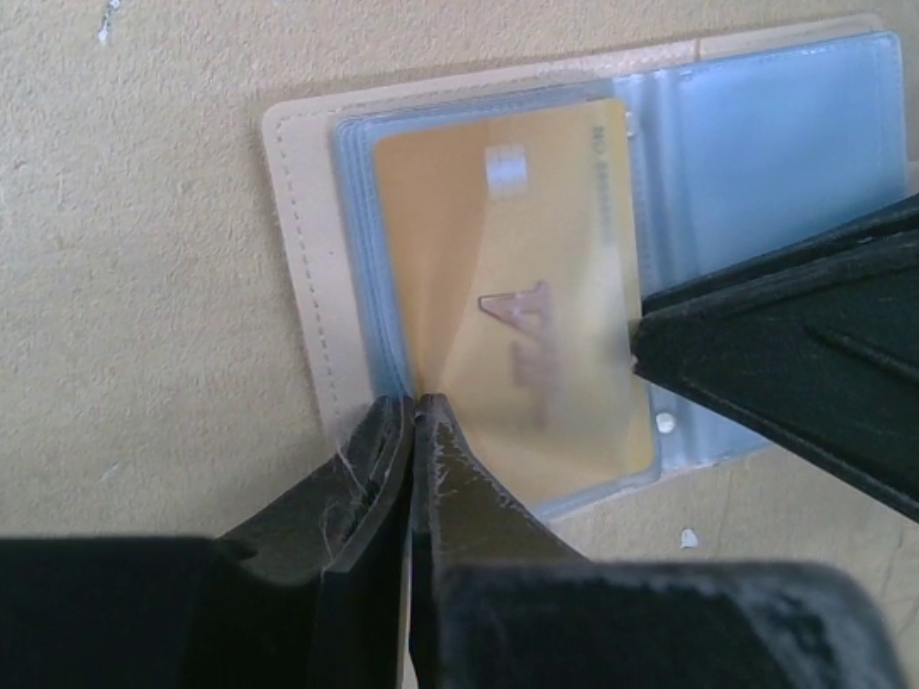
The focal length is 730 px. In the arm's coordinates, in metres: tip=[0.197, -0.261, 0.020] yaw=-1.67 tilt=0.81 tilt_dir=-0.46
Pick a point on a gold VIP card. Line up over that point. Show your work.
Gold VIP card: pixel (504, 187)
Spot straight below the gripper: (401, 401)
Offset right in the picture ≈ 0.020 m
Offset up in the picture ≈ 0.045 m
Picture right, in the arm's axes = (cos(yaw), sin(yaw)) = (cos(-1.67), sin(-1.67)) = (-0.099, -0.995)
Picture up, in the arm's axes = (-sin(yaw), cos(yaw)) = (0.995, -0.099)
Move = offset right · picture right + offset up · picture up = 0.020 · (-0.099, -0.995) + 0.045 · (0.995, -0.099) = (0.043, -0.024) m
Target = tip + move = (0.197, -0.261) + (0.043, -0.024) = (0.240, -0.285) m
Distance to move = √(0.043² + (-0.024)²) = 0.049 m
Lined up before moving (within 0.02 m)? 0.049 ≥ 0.02, so no
